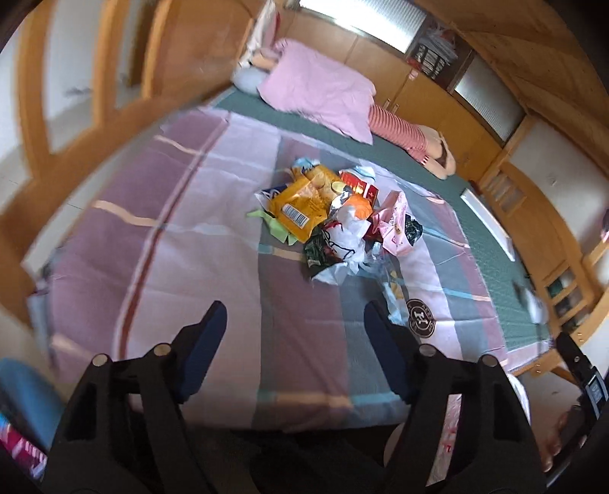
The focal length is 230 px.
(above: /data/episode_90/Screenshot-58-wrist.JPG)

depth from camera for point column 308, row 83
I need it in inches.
28.8 inches
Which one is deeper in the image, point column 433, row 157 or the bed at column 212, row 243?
point column 433, row 157
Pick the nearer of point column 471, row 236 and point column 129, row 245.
point column 129, row 245
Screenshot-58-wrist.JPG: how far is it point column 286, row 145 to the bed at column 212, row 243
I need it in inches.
14.9 inches
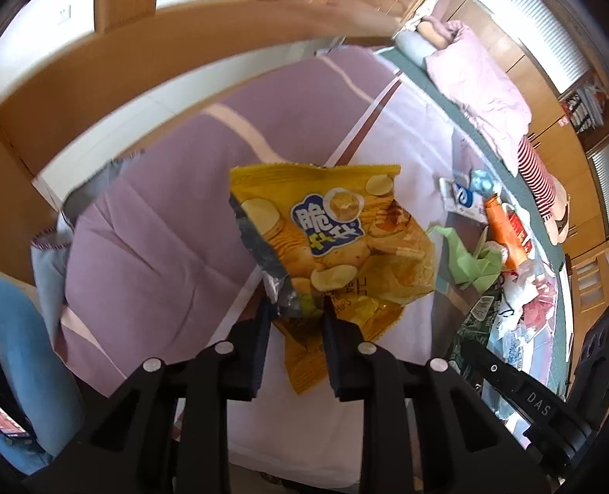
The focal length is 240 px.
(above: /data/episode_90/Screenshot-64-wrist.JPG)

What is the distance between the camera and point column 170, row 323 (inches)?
4.4 inches
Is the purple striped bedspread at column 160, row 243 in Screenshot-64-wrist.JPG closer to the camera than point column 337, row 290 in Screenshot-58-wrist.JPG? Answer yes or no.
yes
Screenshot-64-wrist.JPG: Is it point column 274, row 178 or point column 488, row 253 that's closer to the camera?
point column 274, row 178
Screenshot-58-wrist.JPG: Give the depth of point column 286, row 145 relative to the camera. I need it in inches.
22.3 inches
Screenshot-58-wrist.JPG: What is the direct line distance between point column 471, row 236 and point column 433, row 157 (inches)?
20.5 inches
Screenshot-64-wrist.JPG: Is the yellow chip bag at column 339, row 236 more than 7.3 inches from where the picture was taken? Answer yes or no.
no
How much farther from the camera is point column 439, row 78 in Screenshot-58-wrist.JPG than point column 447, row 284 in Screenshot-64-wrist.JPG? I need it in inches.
34.0 inches
